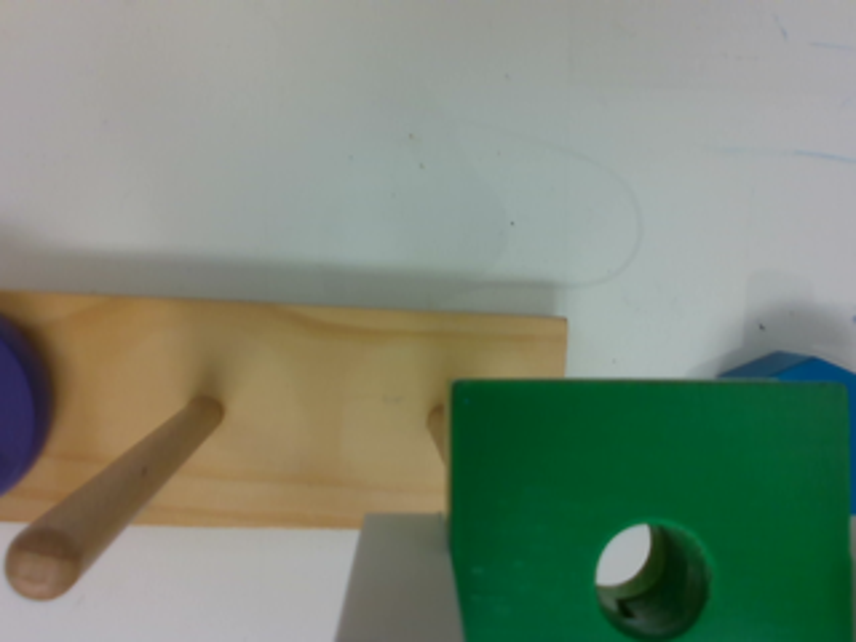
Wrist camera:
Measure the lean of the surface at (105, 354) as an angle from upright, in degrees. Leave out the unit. 89
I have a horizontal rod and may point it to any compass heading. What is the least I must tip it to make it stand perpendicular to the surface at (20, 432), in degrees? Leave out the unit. 79
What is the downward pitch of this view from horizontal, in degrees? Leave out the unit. 85
